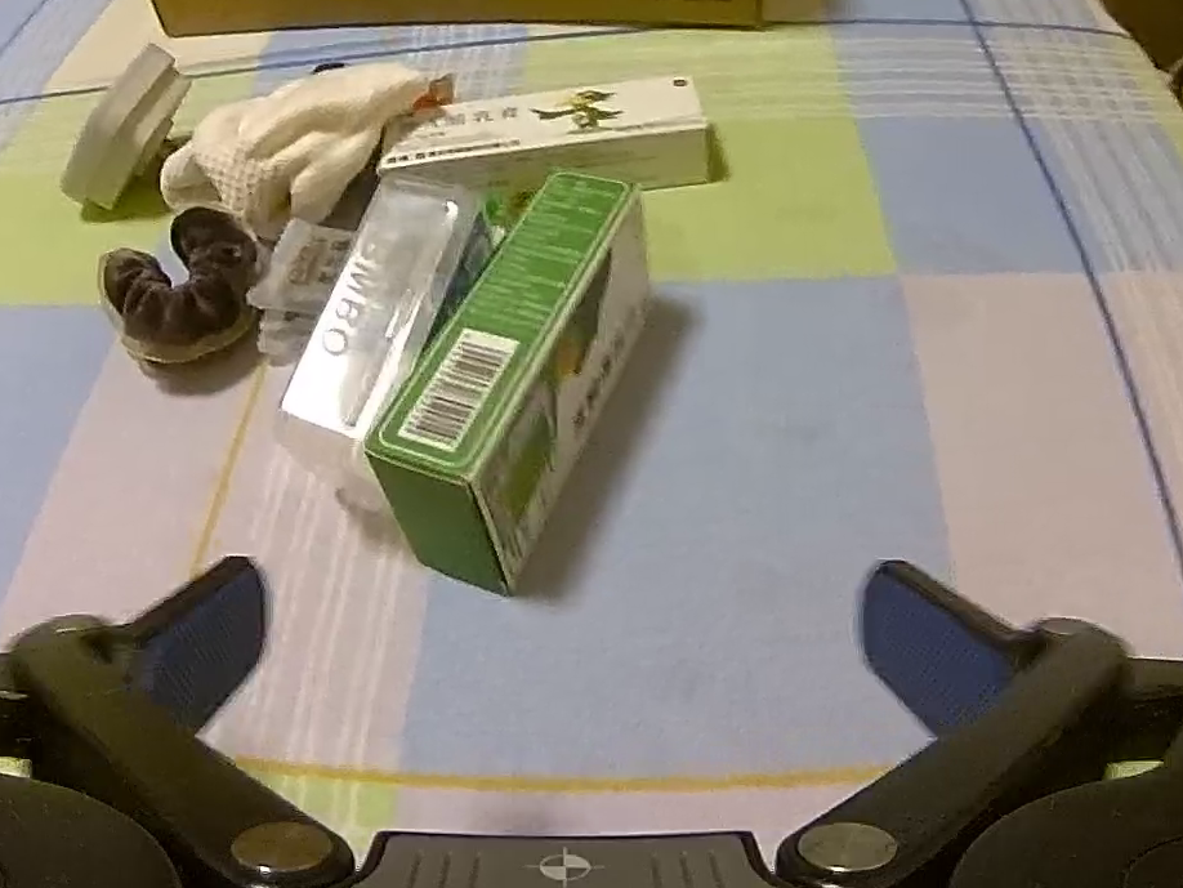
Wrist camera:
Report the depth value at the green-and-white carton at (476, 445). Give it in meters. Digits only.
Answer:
0.245
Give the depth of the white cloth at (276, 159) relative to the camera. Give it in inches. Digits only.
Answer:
13.5
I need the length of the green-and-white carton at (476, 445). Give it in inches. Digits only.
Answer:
5.0
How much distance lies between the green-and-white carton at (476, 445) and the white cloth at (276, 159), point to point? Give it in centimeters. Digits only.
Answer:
16.1
